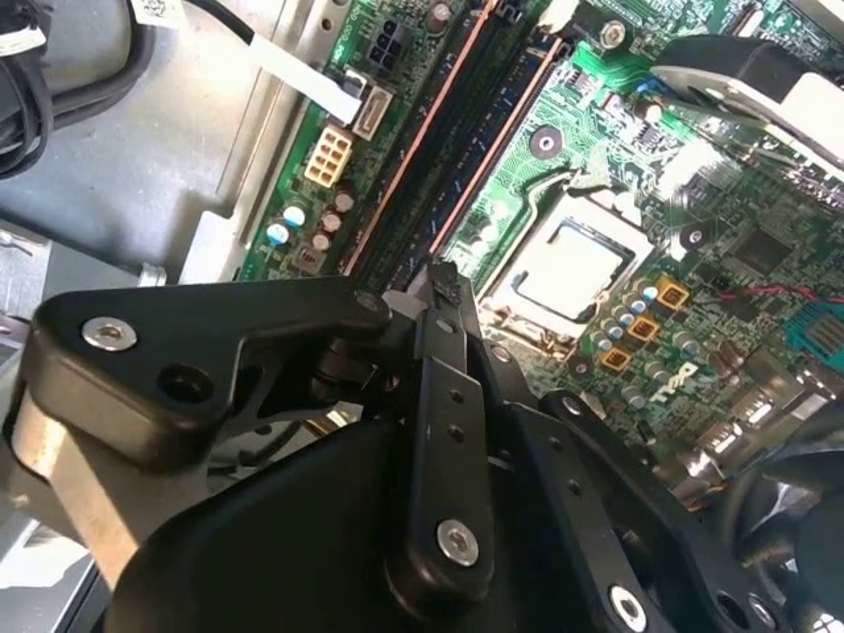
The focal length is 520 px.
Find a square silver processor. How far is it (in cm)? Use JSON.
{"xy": [584, 251], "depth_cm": 20.7}
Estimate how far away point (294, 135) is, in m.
0.195
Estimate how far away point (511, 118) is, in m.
0.155
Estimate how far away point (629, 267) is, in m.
0.211
